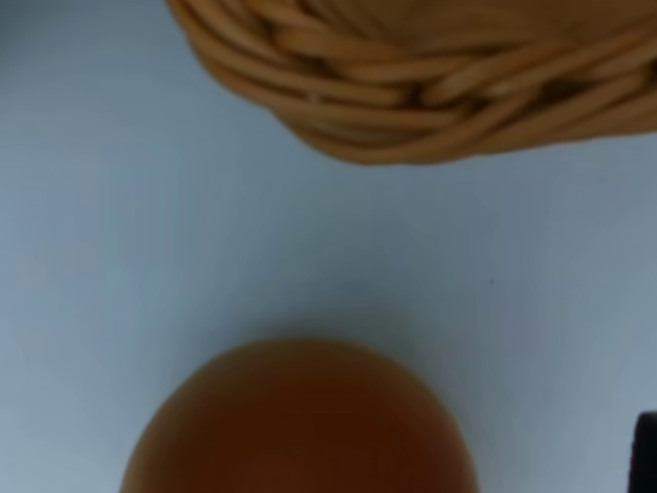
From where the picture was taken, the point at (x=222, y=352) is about 17.8 cm away.
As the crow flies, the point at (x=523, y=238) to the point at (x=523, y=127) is 6.1 cm.
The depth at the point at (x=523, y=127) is 13.6 cm.
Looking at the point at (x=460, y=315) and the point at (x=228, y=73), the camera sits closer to the point at (x=228, y=73).
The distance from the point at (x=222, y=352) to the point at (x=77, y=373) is 3.9 cm.
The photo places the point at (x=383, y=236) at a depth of 19.4 cm.
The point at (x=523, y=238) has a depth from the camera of 19.4 cm.
